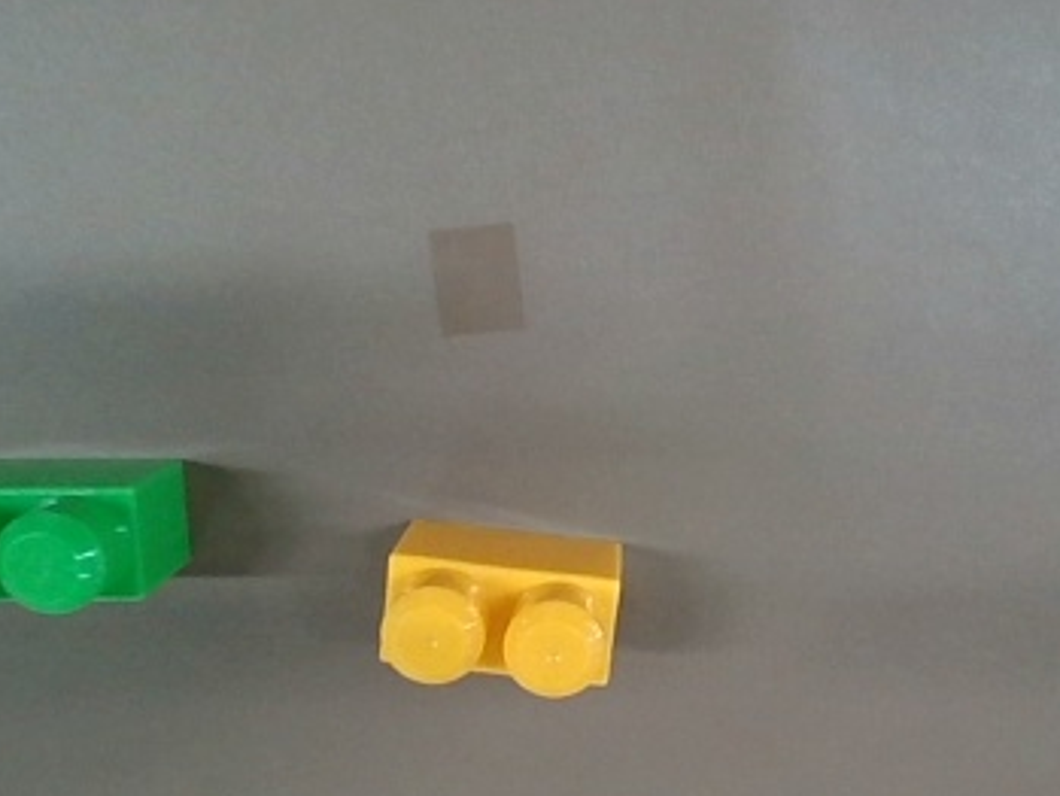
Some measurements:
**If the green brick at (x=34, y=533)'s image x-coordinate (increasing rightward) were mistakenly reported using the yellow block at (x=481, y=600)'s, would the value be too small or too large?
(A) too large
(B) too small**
A

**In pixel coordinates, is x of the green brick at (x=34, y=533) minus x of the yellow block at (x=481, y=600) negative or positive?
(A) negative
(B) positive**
A

